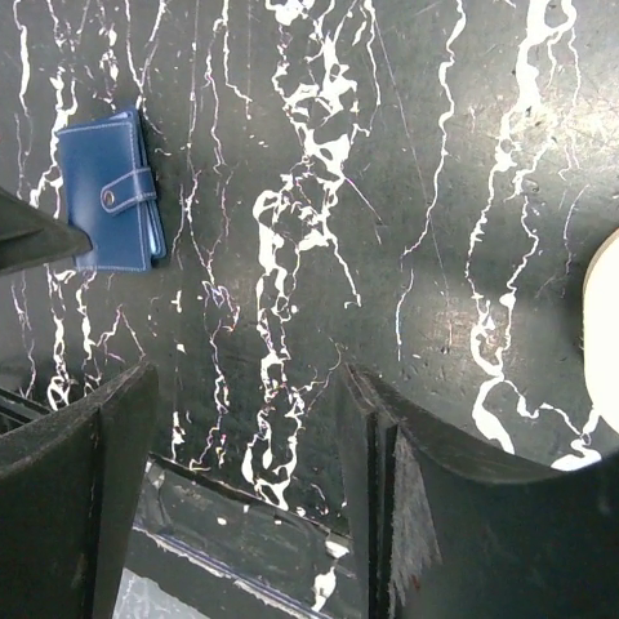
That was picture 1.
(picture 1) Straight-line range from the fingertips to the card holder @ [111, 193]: 24.4 cm.
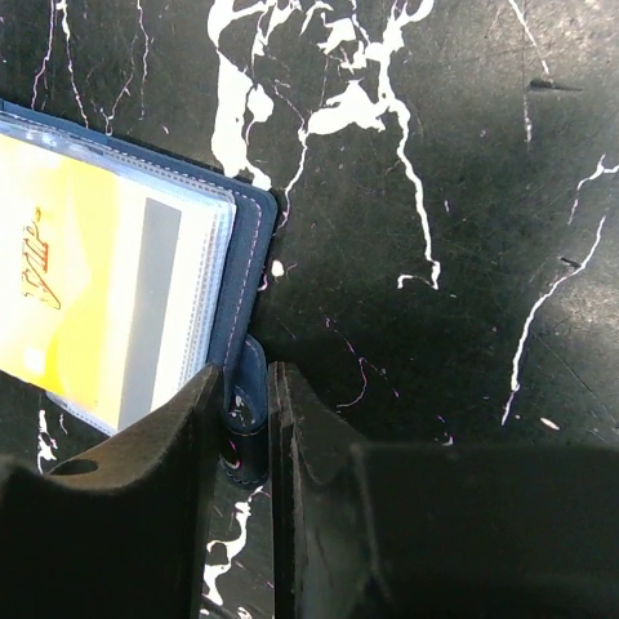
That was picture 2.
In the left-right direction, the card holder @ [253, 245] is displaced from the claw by 0.3 cm to the right.
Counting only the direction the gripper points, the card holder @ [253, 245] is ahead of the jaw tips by 2.0 cm.
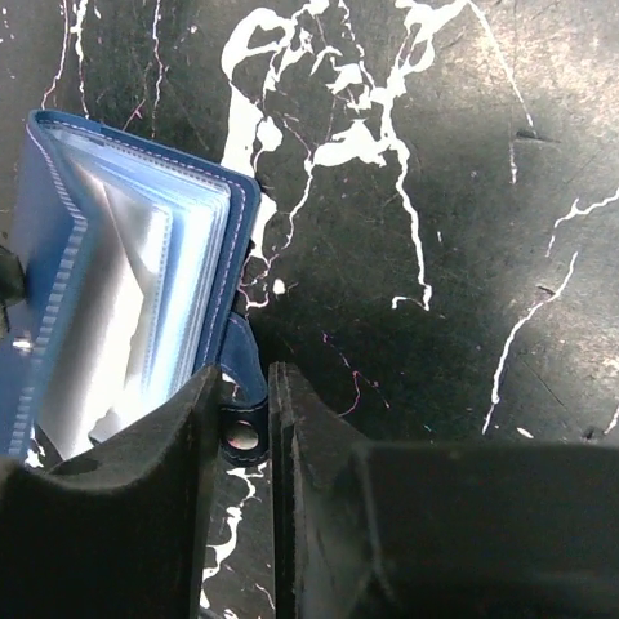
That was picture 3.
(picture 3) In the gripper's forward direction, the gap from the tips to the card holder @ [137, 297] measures 1.8 cm.
